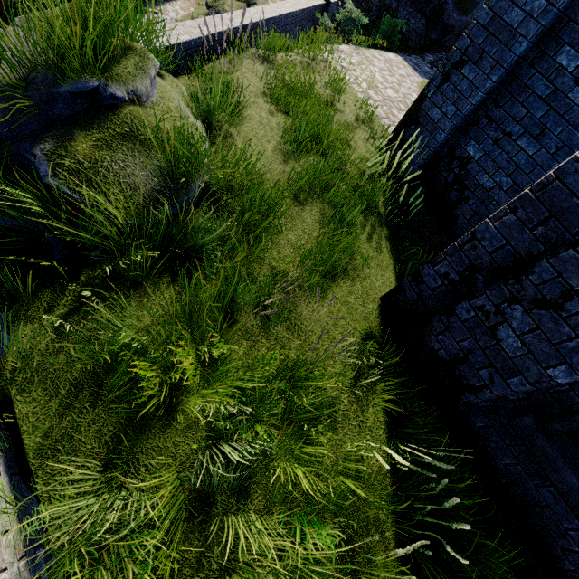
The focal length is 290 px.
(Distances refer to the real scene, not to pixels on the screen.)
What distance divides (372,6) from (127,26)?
67.3 ft

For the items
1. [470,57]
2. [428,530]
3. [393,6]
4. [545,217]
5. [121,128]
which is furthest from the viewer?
[393,6]

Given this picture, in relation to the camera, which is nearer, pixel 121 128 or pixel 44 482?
pixel 44 482

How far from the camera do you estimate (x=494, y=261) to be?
284 cm

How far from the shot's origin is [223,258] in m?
3.28

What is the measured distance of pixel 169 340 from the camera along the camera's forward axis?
8.54 ft

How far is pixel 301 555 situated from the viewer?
2.09 metres

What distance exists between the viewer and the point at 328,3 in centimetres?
1188

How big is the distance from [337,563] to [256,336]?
206 centimetres

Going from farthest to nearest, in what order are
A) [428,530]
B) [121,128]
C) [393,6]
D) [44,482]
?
[393,6] > [121,128] > [428,530] > [44,482]

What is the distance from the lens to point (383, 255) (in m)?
4.70

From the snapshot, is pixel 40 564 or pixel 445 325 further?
pixel 445 325

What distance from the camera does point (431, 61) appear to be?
47.7 ft

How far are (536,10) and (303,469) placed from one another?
663 centimetres

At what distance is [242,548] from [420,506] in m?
1.65

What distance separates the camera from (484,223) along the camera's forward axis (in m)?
2.84

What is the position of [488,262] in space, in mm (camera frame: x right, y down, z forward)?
(1980, -266, 2887)

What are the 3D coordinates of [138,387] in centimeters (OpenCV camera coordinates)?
(-130, 85, 250)

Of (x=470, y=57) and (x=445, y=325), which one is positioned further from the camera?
(x=470, y=57)

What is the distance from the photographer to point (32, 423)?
7.23 feet

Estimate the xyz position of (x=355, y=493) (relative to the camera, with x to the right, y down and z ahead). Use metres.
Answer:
(0.62, 1.93, 2.74)

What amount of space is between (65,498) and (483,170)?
278 inches

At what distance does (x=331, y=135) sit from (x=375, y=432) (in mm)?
5126
